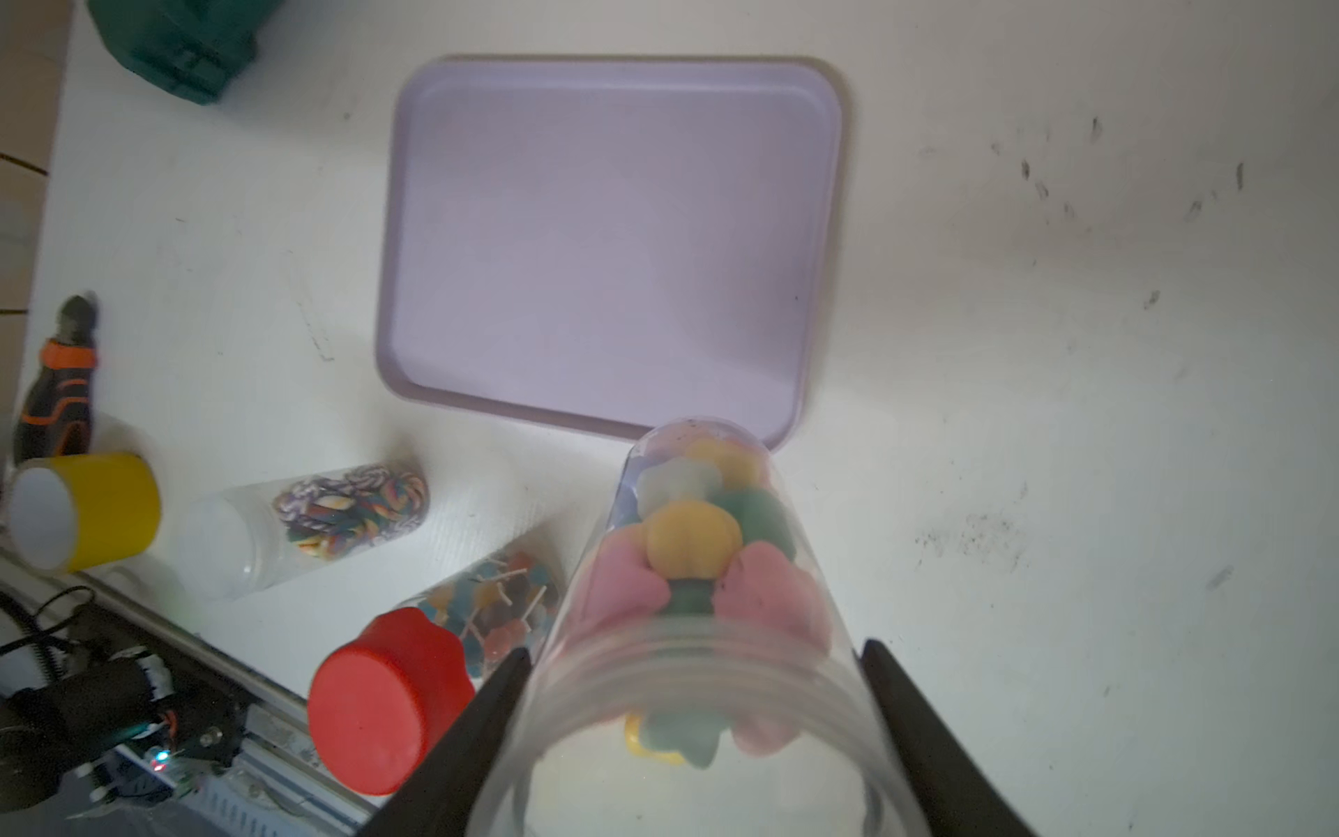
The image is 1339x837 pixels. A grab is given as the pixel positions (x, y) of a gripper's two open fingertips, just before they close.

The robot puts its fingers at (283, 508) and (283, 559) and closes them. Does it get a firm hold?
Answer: No

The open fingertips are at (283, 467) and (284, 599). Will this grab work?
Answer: Yes

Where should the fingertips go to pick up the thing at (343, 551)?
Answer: [[259, 465], [288, 601]]

